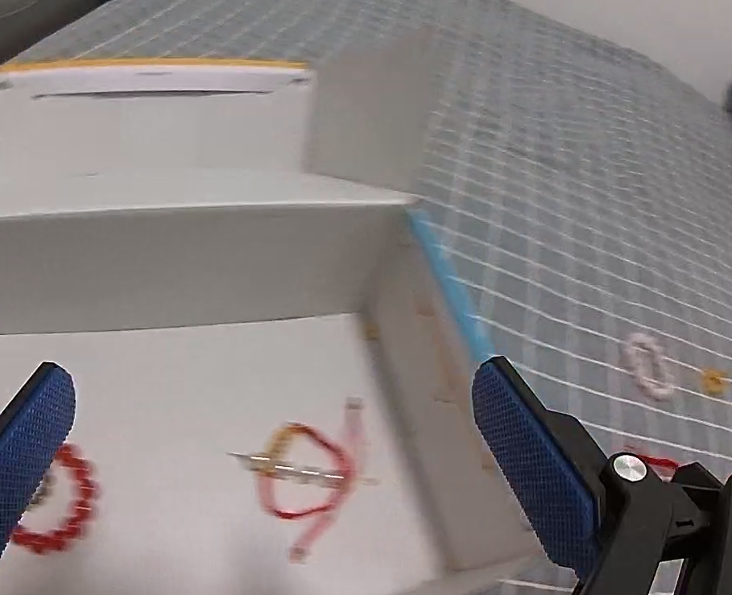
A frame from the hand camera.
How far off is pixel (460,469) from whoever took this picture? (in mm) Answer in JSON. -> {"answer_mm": 296}
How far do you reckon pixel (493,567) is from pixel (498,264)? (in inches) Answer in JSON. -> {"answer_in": 12.6}
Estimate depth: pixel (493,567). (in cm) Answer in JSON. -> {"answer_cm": 25.6}
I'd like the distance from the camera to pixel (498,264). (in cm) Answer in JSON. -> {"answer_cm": 50.6}
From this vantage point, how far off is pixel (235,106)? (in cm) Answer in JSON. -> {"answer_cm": 47.1}
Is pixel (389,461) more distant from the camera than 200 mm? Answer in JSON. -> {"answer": true}
